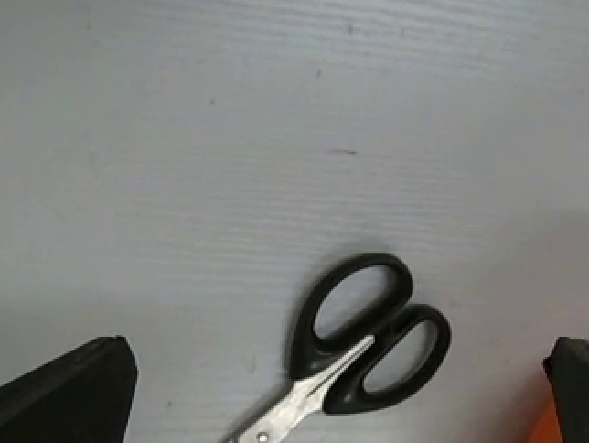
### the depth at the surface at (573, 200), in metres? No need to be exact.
Depth: 0.30 metres.

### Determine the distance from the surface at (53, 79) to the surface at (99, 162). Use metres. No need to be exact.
I get 0.03 metres.

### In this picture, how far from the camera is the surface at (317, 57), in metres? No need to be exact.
0.26 metres.

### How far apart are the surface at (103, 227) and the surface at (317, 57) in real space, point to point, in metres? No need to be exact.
0.09 metres

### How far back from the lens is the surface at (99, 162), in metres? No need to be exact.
0.25 metres.

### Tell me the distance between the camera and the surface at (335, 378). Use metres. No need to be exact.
Maybe 0.28 metres.

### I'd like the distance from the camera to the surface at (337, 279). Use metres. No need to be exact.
The camera is 0.27 metres from the surface at (337, 279).

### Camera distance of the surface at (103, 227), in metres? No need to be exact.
Maybe 0.25 metres.

